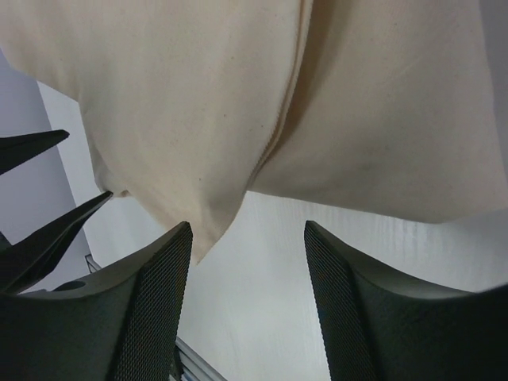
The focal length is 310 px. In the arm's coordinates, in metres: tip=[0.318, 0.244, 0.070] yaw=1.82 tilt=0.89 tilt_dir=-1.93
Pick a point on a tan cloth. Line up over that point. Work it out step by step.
Tan cloth: at (401, 113)
Spot straight below the gripper: (310, 199)
Error right in the picture ~ 0.043 m
Error up in the picture ~ 0.056 m
Picture right, in the arm's axes = (cos(yaw), sin(yaw)) = (cos(1.82), sin(1.82)) = (-0.247, 0.969)
Picture up, in the arm's axes = (-sin(yaw), cos(yaw)) = (-0.969, -0.247)
Move = error right * picture right + error up * picture up = 0.043 * (-0.247, 0.969) + 0.056 * (-0.969, -0.247) = (-0.065, 0.028) m
Goal = tip + move = (0.318, 0.244) + (-0.065, 0.028) = (0.253, 0.272) m
Length of the move = sqrt((-0.065)**2 + 0.028**2) = 0.071 m
Already lined up (within 0.02 m)? 0.071 >= 0.02, so no
